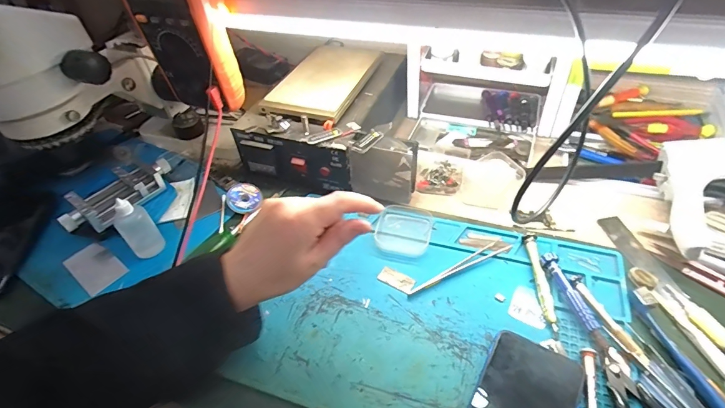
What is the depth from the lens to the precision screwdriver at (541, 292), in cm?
40.3
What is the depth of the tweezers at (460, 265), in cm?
42.4
